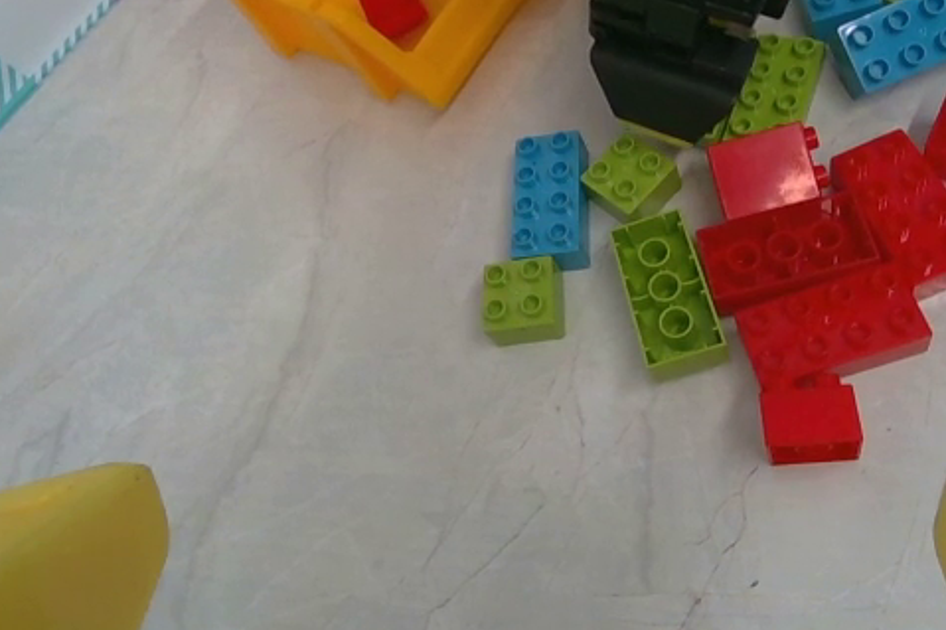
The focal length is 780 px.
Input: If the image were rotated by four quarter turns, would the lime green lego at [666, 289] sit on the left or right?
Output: right
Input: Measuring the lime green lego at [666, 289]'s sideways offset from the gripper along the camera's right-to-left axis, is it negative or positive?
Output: negative
